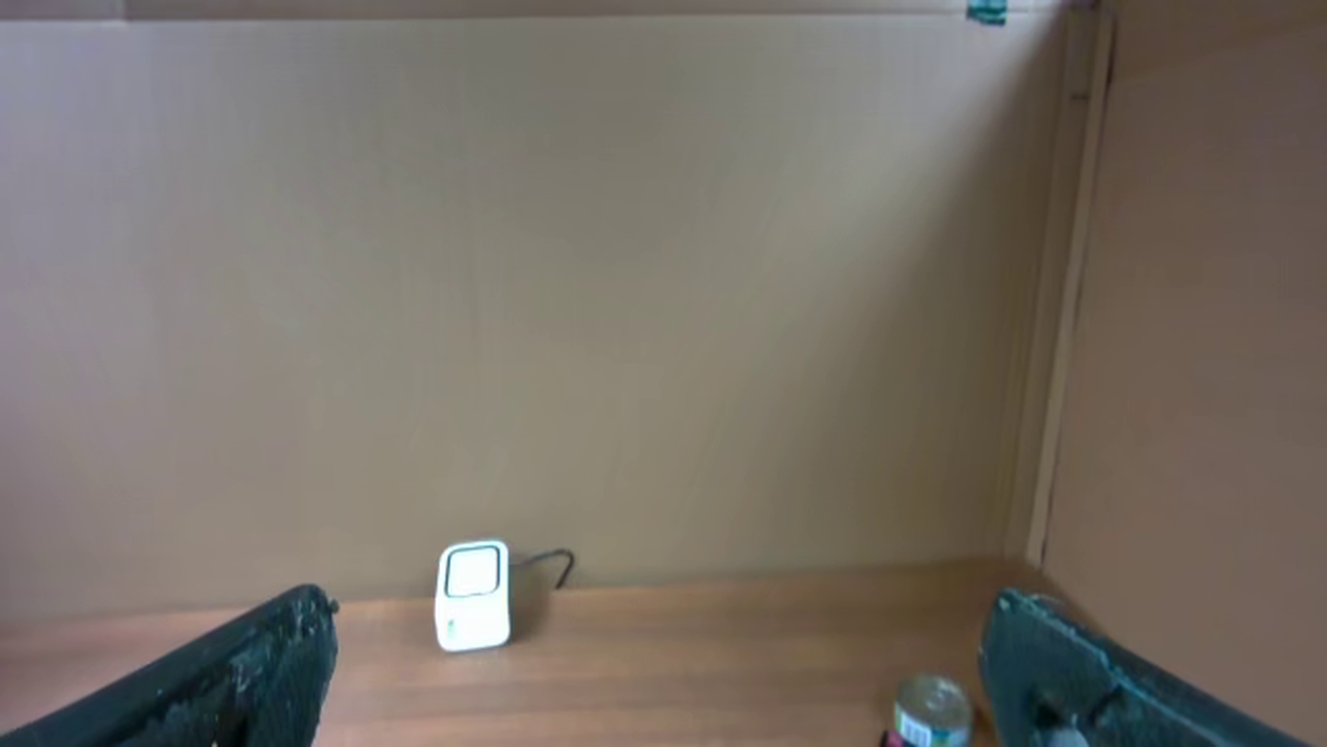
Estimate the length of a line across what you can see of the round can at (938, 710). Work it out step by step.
True size ≈ 7.7 cm
Edge pixels: (894, 710), (971, 710)
Apparent size = 971 − 894 = 77 px
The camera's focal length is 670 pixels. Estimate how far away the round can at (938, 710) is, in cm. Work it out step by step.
Depth = focal length × true size / apparent size = 670 × 7.7 / 77 = 67.0 cm
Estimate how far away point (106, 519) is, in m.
0.93
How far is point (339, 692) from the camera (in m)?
0.79
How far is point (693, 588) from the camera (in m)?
0.96
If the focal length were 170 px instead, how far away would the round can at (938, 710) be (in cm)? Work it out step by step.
Depth = focal length × true size / apparent size = 170 × 7.7 / 77 = 17.0 cm
